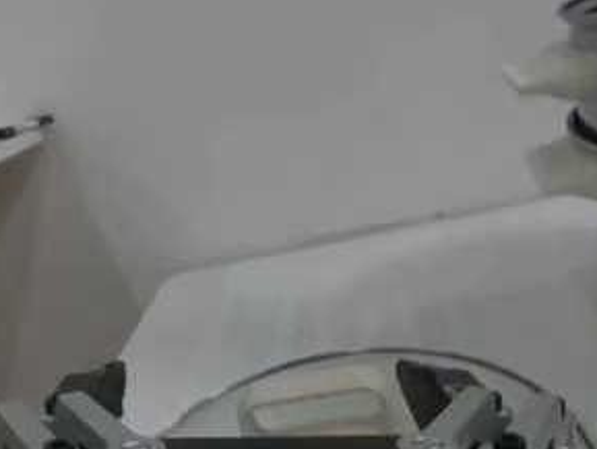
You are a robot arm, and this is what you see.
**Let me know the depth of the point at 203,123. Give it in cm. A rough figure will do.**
about 76 centimetres

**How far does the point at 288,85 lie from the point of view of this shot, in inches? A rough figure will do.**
about 29 inches

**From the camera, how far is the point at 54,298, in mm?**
about 837 millimetres

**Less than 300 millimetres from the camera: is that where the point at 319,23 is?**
no

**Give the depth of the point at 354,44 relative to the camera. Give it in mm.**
about 722 millimetres

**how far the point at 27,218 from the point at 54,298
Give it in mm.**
about 109 millimetres

